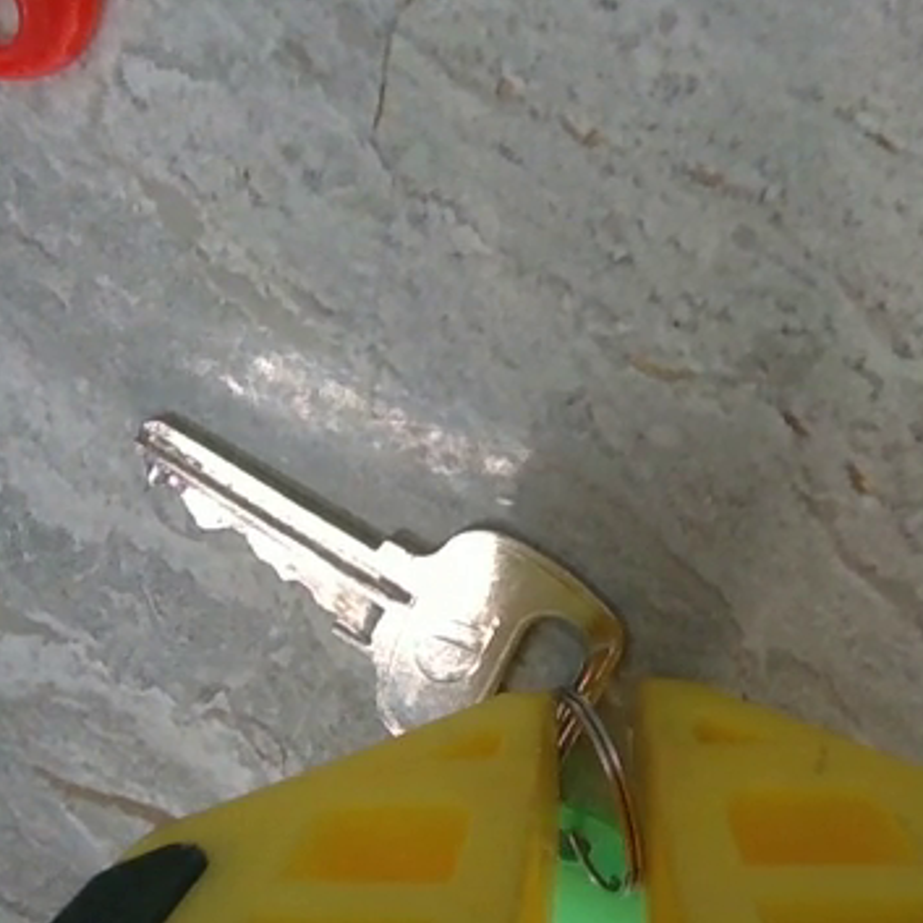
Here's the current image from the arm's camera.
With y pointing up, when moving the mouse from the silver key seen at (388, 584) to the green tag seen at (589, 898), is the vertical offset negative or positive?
negative

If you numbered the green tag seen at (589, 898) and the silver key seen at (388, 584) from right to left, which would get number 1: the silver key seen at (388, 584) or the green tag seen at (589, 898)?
the green tag

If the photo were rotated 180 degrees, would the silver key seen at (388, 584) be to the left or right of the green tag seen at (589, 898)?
right

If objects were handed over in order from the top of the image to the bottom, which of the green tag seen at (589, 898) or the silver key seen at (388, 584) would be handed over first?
the silver key

